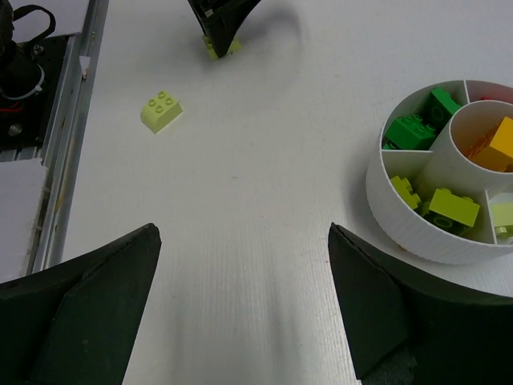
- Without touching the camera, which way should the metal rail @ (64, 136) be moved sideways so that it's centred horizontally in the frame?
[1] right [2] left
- 1
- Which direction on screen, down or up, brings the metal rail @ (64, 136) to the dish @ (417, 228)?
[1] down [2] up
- 1
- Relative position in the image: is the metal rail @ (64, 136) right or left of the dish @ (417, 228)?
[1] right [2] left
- 2
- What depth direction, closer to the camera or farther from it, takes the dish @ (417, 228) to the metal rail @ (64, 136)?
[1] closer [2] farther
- 2
